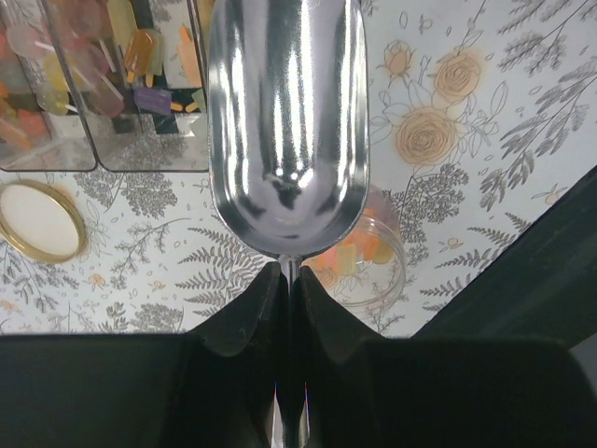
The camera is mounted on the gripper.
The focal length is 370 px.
Depth comparison of pixel column 56, row 182 and pixel column 568, row 49: the farther is pixel column 56, row 182.
Relative to the camera, pixel column 286, row 94 sits at a depth of thirteen centimetres.
Pixel column 369, row 67 has a depth from the camera of twenty-three centimetres.
